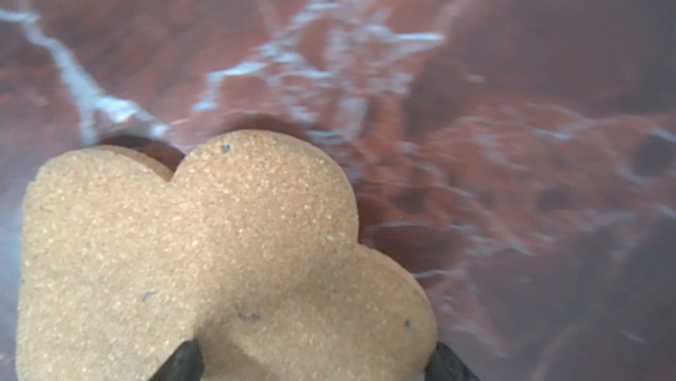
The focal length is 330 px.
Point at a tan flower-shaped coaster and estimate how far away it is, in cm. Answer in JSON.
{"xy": [222, 253], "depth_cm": 9.1}
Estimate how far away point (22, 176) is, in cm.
9.8
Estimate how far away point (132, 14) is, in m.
0.087
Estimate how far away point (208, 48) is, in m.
0.087
